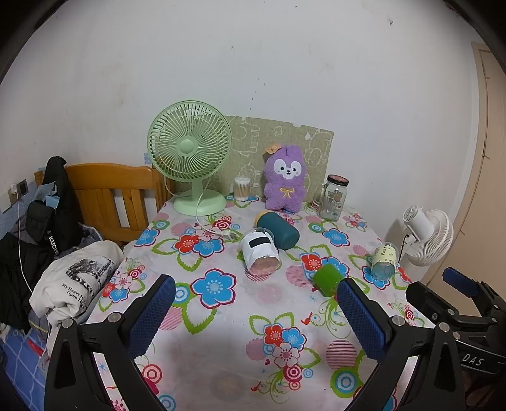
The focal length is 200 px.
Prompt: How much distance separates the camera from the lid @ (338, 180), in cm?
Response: The depth is 55.0 cm.

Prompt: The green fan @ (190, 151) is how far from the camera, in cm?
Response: Looks like 42.0 cm.

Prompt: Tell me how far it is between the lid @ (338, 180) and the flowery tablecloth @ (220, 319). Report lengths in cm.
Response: 49.8 cm or so.

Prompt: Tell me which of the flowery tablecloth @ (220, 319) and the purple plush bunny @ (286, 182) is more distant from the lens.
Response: The purple plush bunny, by depth.

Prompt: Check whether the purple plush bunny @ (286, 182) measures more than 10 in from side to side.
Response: No

